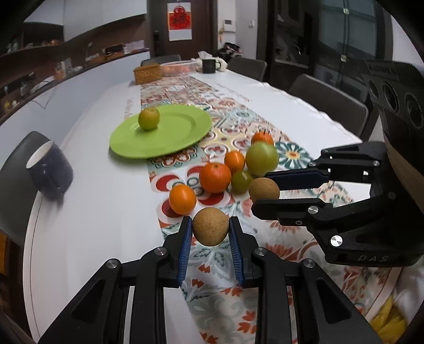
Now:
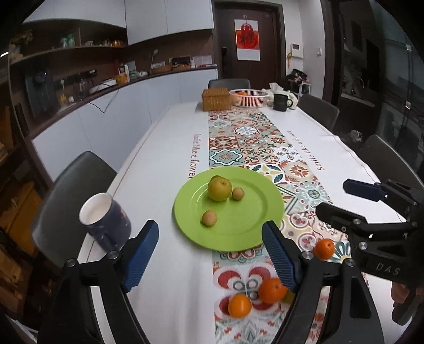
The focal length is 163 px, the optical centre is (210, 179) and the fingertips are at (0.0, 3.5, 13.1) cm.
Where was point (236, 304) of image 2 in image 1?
[177, 194]
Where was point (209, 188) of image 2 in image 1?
[139, 119]
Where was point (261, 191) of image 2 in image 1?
[189, 116]
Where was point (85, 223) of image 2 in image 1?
[30, 166]
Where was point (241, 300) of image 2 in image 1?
[182, 190]
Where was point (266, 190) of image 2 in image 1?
[194, 114]
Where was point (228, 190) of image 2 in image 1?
[156, 115]
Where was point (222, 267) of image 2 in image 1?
[158, 174]
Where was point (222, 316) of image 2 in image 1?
[168, 221]
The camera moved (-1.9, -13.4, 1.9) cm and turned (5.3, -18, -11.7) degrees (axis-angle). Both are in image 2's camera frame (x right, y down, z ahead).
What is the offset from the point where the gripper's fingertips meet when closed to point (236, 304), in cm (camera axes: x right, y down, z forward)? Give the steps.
Same point in image 1: (177, 194)
Lens distortion: too large to triangulate
Depth ≈ 16.5 cm
Right of the camera ≈ 3.4 cm
Down from the camera ≈ 16.3 cm
From the fingertips = (right, down, depth) − fingertips = (3.4, 16.3, 16.5) − (0.0, 3.5, 13.1) = (3.4, 12.8, 3.4) cm
Is that point where the fingertips would close? no
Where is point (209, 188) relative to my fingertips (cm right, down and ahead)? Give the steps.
Same point in image 1: (139, 119)
Lens distortion: too large to triangulate
Depth ≈ 32.2 cm
Right of the camera = (x − centre x) × depth ÷ focal length = (209 − 210) × 32.2 ÷ 163 = -0.2 cm
Down from the camera = (y − centre y) × depth ÷ focal length = (188 − 179) × 32.2 ÷ 163 = 1.8 cm
From the fingertips = (right, down, depth) − fingertips = (-0.2, 1.8, 32.2) − (0.0, 3.5, 13.1) = (-0.2, -1.7, 19.1) cm
Is that point where the fingertips would close? no
